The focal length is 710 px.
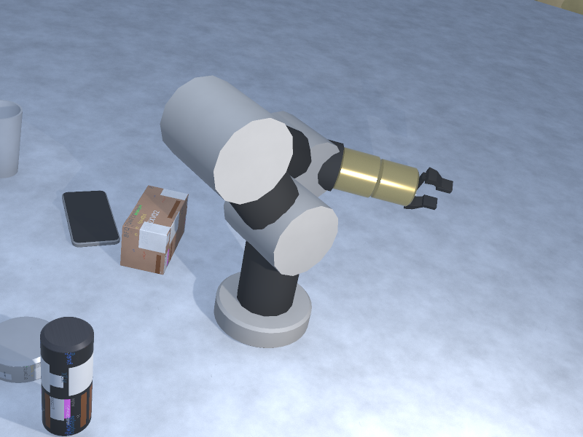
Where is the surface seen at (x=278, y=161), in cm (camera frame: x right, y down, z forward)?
(-1.5, -6.2, 77.0)

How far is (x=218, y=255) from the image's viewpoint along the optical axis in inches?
43.59

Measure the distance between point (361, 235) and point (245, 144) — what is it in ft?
1.770

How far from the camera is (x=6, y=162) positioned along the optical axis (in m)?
1.168

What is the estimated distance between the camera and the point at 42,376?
0.740 m

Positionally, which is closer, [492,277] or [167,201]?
[167,201]

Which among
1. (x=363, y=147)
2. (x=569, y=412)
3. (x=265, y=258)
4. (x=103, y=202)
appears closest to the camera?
(x=265, y=258)

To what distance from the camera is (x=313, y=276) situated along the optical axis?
1104mm

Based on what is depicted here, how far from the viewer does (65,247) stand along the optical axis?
105.6 cm

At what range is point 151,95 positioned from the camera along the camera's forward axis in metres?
1.555

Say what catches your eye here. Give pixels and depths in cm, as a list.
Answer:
- can (20, 349): 82.8 cm
- box (154, 229): 101.1 cm
- phone (90, 218): 111.5 cm

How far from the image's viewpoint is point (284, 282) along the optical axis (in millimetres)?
926

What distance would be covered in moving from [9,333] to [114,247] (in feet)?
0.854

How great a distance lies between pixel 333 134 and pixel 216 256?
0.549 meters

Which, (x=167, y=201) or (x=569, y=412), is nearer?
(x=569, y=412)

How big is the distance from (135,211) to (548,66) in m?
1.668

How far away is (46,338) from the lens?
2.342 feet

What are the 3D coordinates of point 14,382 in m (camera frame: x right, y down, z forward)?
(-0.322, 0.190, 0.823)
